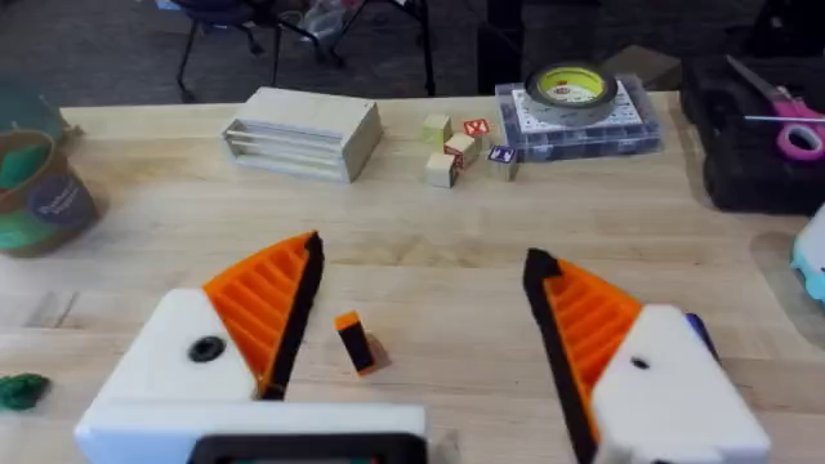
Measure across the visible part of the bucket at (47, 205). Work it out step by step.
Real size: about 13.6 cm
Edges: (48, 137), (48, 250)
Size in the image = 250 - 137 = 113 px
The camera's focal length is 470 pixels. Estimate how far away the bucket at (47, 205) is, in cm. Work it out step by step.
Depth = focal length * real size / size in the image = 470 * 13.6 / 113 = 56.6 cm
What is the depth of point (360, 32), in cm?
275.7
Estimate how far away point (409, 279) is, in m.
0.501
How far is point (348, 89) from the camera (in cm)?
238.5
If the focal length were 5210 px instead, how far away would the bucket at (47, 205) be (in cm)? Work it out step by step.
Depth = focal length * real size / size in the image = 5210 * 13.6 / 113 = 627.0 cm
